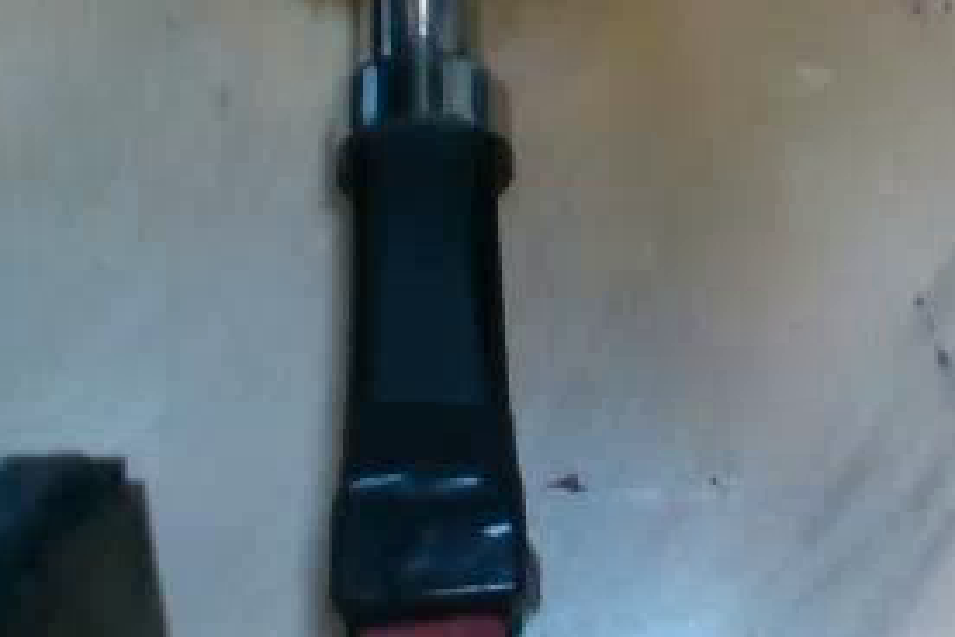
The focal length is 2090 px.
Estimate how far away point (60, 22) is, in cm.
32.7
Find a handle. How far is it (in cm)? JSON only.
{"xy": [430, 503], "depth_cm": 27.7}
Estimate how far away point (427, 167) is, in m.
0.301
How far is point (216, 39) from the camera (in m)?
0.329
